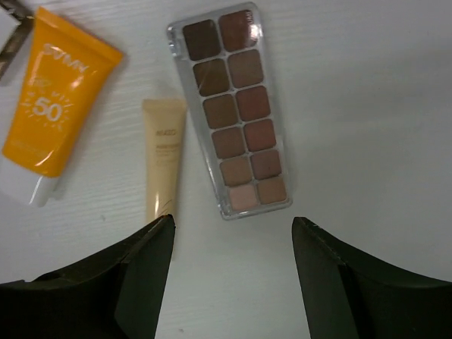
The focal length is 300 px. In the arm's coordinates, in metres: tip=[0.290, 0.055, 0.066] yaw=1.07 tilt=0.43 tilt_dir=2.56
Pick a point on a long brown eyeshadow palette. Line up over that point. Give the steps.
Long brown eyeshadow palette: pixel (230, 110)
Spot straight below the gripper: (229, 176)
Offset right in the image ≈ 0.002 m
Offset up in the image ≈ 0.044 m
Image right, in the arm's axes = (cos(yaw), sin(yaw)) = (cos(1.07), sin(1.07)) = (0.480, 0.877)
Image up, in the arm's axes = (-sin(yaw), cos(yaw)) = (-0.877, 0.480)
Move = offset right × image right + offset up × image up = 0.002 × (0.480, 0.877) + 0.044 × (-0.877, 0.480) = (-0.038, 0.023) m
New position = tip + move = (0.290, 0.055) + (-0.038, 0.023) = (0.252, 0.078) m
Length of the move = √((-0.038)² + 0.023²) = 0.044 m
Lined up already (within 0.02 m)? 0.044 ≥ 0.02, so no
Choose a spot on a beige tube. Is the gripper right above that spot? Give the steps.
Beige tube: pixel (162, 163)
Spot straight below the gripper: (229, 176)
Offset right in the image ≈ -0.041 m
Offset up in the image ≈ 0.015 m
Image right, in the arm's axes = (cos(yaw), sin(yaw)) = (cos(1.07), sin(1.07)) = (0.480, 0.877)
Image up, in the arm's axes = (-sin(yaw), cos(yaw)) = (-0.877, 0.480)
Move = offset right × image right + offset up × image up = -0.041 × (0.480, 0.877) + 0.015 × (-0.877, 0.480) = (-0.033, -0.029) m
New position = tip + move = (0.290, 0.055) + (-0.033, -0.029) = (0.257, 0.026) m
Length of the move = √((-0.033)² + (-0.029)²) = 0.044 m
Lined up (within 0.02 m)? 0.044 ≥ 0.02, so no
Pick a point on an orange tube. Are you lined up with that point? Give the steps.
Orange tube: pixel (56, 106)
Spot straight below the gripper: (229, 176)
Offset right in the image ≈ -0.098 m
Offset up in the image ≈ 0.051 m
Image right, in the arm's axes = (cos(yaw), sin(yaw)) = (cos(1.07), sin(1.07)) = (0.480, 0.877)
Image up, in the arm's axes = (-sin(yaw), cos(yaw)) = (-0.877, 0.480)
Move = offset right × image right + offset up × image up = -0.098 × (0.480, 0.877) + 0.051 × (-0.877, 0.480) = (-0.092, -0.061) m
New position = tip + move = (0.290, 0.055) + (-0.092, -0.061) = (0.198, -0.006) m
Length of the move = √((-0.092)² + (-0.061)²) = 0.110 m
Lined up (within 0.02 m)? 0.110 ≥ 0.02, so no
